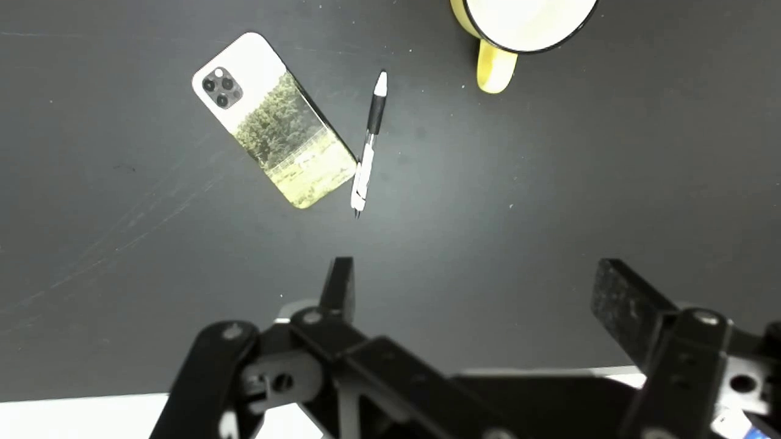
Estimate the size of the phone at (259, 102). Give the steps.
Physical span ≈ 15.0 cm
Edges: (220, 53), (330, 191)
Span in the image = √((330 − 220)² + (191 − 53)²) = 176 px
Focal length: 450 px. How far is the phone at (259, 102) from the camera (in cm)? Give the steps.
Depth = focal length × physical span ÷ span in the image = 450 × 15.0 ÷ 176 = 38.4 cm
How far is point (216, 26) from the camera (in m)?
0.369
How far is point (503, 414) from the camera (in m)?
0.078
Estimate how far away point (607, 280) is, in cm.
15.1
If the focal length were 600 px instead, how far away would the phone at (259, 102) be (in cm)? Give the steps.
Depth = focal length × physical span ÷ span in the image = 600 × 15.0 ÷ 176 = 51.1 cm
